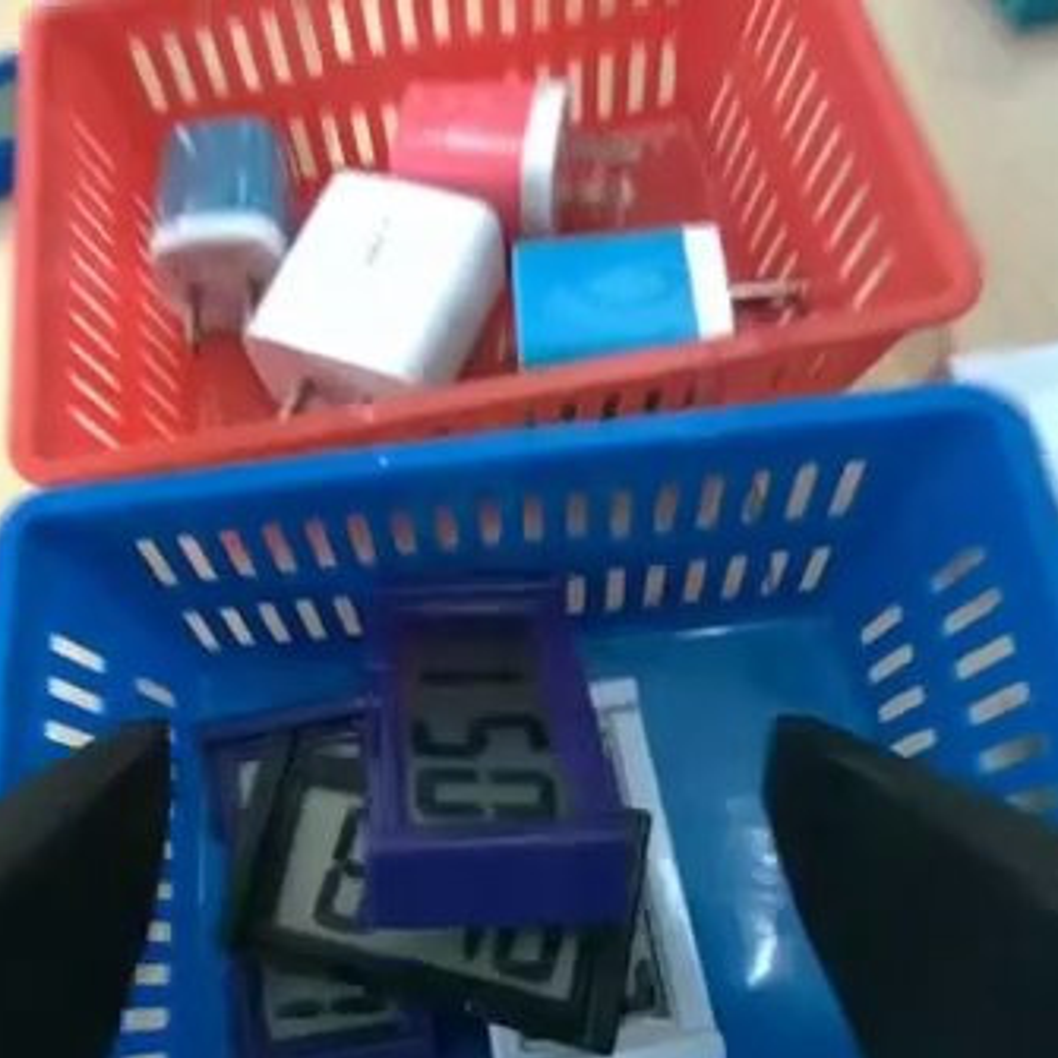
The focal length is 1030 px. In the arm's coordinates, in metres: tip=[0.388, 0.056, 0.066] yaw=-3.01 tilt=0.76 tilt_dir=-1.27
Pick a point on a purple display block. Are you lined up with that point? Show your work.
Purple display block: at (503, 832)
Where the gripper would land, going straight down: (493, 808)
Offset right in the image ≈ 0.002 m
Offset up in the image ≈ -0.003 m
Image right, in the arm's axes = (cos(yaw), sin(yaw)) = (cos(-3.01), sin(-3.01)) = (-0.991, -0.131)
Image up, in the arm's axes = (-sin(yaw), cos(yaw)) = (0.131, -0.991)
Move = offset right × image right + offset up × image up = 0.002 × (-0.991, -0.131) + (-0.003) × (0.131, -0.991) = (-0.002, 0.003) m
Target = tip + move = (0.388, 0.056) + (-0.002, 0.003) = (0.386, 0.059) m
Distance to move = √((-0.002)² + 0.003²) = 0.004 m
Lined up (within 0.02 m)? 0.004 < 0.02, so yes
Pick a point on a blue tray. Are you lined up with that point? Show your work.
Blue tray: at (803, 551)
Where the gripper would land, going straight down: (493, 808)
Offset right in the image ≈ 0.054 m
Offset up in the image ≈ 0.047 m
Image right, in the arm's axes = (cos(yaw), sin(yaw)) = (cos(-3.01), sin(-3.01)) = (-0.991, -0.131)
Image up, in the arm's axes = (-sin(yaw), cos(yaw)) = (0.131, -0.991)
Move = offset right × image right + offset up × image up = 0.054 × (-0.991, -0.131) + 0.047 × (0.131, -0.991) = (-0.047, -0.054) m
Target = tip + move = (0.388, 0.056) + (-0.047, -0.054) = (0.341, 0.002) m
Distance to move = √((-0.047)² + (-0.054)²) = 0.072 m
Lined up (within 0.02 m)? 0.072 ≥ 0.02, so no
